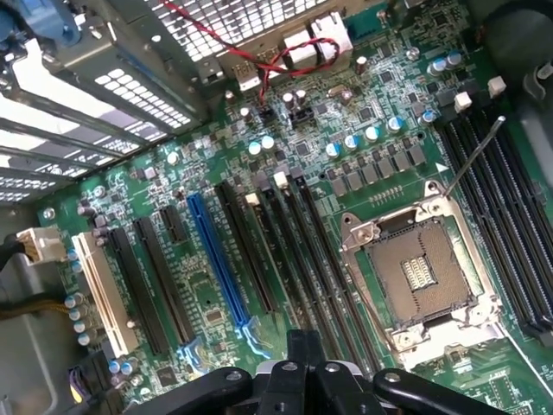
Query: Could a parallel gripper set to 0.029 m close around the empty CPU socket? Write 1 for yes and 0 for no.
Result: 0
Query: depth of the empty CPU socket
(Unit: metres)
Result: 0.216 m
